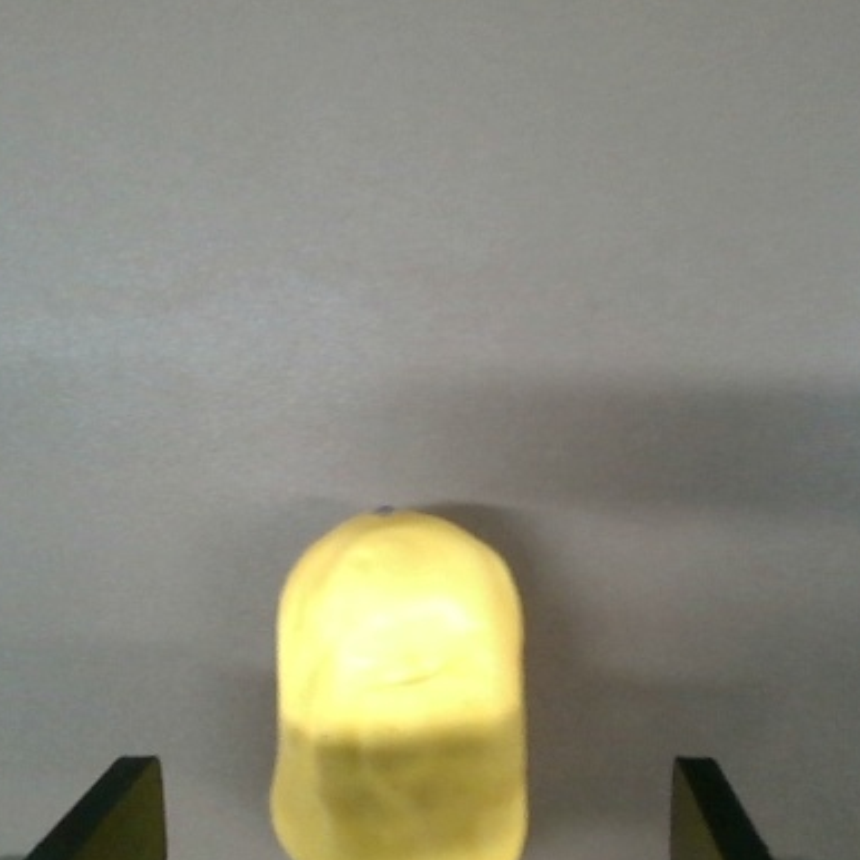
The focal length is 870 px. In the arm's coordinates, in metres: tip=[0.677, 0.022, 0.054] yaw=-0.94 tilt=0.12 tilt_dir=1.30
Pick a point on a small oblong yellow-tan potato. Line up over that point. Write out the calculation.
Small oblong yellow-tan potato: at (402, 716)
Where the gripper would land: (418, 814)
Offset right in the image ≈ 0.000 m
Offset up in the image ≈ 0.024 m
Image right, in the arm's axes = (cos(yaw), sin(yaw)) = (cos(-0.94), sin(-0.94)) = (0.590, -0.808)
Image up, in the arm's axes = (-sin(yaw), cos(yaw)) = (0.808, 0.590)
Move = offset right · image right + offset up · image up = 0.000 · (0.590, -0.808) + 0.024 · (0.808, 0.590) = (0.019, 0.014) m
New position = tip + move = (0.677, 0.022) + (0.019, 0.014) = (0.696, 0.036) m
Distance to move = √(0.019² + 0.014²) = 0.024 m
Lined up before the move (within 0.02 m)? 0.024 ≥ 0.02, so no
